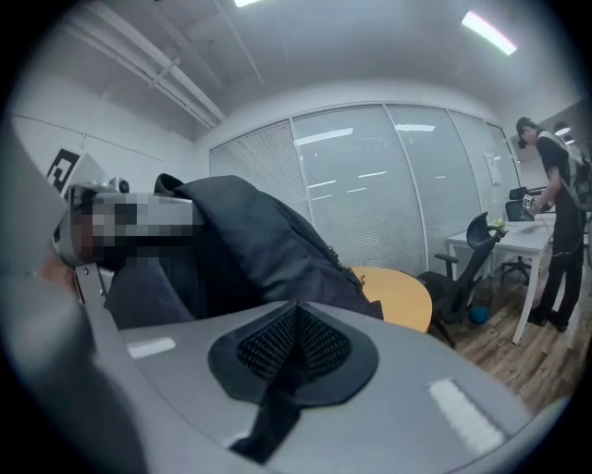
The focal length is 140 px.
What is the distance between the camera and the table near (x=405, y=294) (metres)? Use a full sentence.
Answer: Along the camera's viewing axis, the table near (x=405, y=294) is 0.52 m out.
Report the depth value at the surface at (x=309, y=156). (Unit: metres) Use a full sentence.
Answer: Measured from the camera, the surface at (x=309, y=156) is 1.28 m away.
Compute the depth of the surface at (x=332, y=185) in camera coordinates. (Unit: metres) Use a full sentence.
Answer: The distance between the lens and the surface at (x=332, y=185) is 1.26 m.
